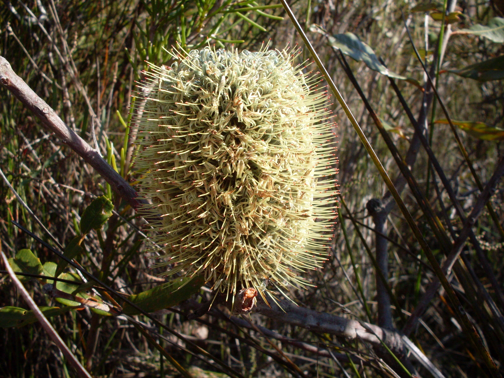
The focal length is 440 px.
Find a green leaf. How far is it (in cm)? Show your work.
Position in the image: (359, 52)
Edges: (311, 24), (420, 87)
Span in the image = sqrt((420 - 311)^2 + (87 - 24)^2) = 126 px
Actual span: about 6.9 cm
Distance = focal length * actual span / span in the image = 440 * 6.9 / 126 = 24.1 cm
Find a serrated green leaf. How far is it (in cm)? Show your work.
Position in the image: (164, 295)
Edges: (122, 310), (204, 280)
Span in the image = sqrt((204 - 122)^2 + (310 - 280)^2) = 87 px
Actual span: about 3.5 cm
Distance = focal length * actual span / span in the image = 440 * 3.5 / 87 = 17.7 cm
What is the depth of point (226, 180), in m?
0.178
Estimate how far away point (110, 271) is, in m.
0.224
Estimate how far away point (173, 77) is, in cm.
17.3
